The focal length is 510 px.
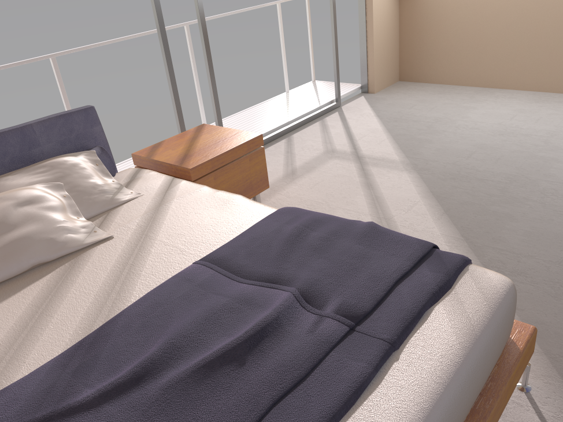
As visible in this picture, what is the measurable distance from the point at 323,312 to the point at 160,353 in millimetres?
503

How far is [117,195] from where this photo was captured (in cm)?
258

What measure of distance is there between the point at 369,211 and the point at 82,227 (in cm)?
185

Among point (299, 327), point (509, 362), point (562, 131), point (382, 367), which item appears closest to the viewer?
point (382, 367)

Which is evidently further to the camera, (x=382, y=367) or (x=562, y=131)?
(x=562, y=131)

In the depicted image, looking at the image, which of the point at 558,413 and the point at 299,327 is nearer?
the point at 299,327

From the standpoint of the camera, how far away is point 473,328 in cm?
153

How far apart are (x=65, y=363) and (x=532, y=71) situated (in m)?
5.27

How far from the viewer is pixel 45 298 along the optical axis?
1895 millimetres

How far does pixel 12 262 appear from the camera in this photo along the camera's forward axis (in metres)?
2.02

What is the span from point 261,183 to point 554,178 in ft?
6.66

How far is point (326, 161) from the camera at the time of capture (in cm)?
425

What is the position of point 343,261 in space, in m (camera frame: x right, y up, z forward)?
(0.22, -0.18, 1.84)

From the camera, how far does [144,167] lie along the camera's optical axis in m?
3.20

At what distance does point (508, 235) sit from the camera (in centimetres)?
297

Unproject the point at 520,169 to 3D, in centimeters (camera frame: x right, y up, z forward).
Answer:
(174, 30, 373)

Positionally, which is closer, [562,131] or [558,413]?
[558,413]

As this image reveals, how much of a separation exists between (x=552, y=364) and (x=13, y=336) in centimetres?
205

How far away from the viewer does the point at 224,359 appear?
143 cm

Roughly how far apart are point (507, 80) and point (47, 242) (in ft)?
16.3

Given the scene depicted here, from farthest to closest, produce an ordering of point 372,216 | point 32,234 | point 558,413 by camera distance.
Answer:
point 372,216
point 32,234
point 558,413

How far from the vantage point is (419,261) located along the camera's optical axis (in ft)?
6.03

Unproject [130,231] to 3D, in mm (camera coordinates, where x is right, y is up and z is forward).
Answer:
(-674, -91, 2296)
